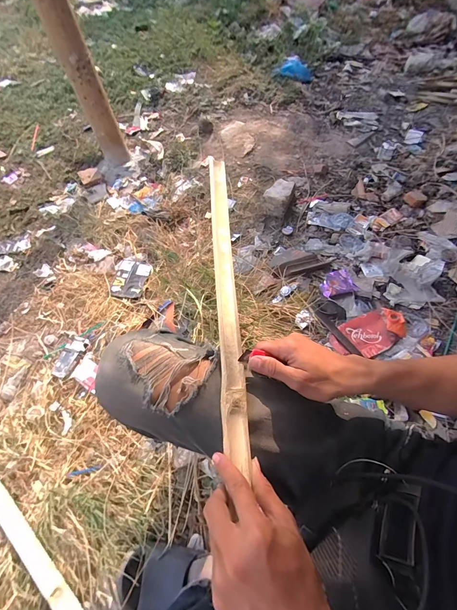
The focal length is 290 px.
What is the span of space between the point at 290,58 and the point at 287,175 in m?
0.947

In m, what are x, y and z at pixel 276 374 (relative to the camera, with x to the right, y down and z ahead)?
(0.060, 0.085, 0.362)

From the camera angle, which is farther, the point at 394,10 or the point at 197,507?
the point at 394,10

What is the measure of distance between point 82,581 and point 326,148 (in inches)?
65.98

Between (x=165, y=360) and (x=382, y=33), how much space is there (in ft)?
7.772

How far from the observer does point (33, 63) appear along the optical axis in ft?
6.256

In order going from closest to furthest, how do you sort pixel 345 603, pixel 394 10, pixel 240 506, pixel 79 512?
pixel 240 506 < pixel 345 603 < pixel 79 512 < pixel 394 10

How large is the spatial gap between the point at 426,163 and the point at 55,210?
1.599m

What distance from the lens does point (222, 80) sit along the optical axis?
160.9 centimetres

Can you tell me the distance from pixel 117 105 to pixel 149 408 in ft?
6.242

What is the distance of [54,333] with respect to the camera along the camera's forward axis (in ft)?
3.144

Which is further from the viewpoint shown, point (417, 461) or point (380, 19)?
point (380, 19)

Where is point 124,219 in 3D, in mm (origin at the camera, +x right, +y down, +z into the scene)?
(-420, -350, 1186)

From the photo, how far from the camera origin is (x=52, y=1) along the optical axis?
0.874 m

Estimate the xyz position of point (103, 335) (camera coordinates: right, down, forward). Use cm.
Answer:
(-37.6, 9.1, 89.3)

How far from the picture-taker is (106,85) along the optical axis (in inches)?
69.43

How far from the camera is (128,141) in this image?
1.417m

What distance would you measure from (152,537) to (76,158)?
1.500 m

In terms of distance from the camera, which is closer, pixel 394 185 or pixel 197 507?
pixel 197 507

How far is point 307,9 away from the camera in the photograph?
1.917 meters

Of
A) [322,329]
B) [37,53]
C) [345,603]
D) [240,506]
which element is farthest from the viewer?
[37,53]

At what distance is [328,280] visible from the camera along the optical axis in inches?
38.76

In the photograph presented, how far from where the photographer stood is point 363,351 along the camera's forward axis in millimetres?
859
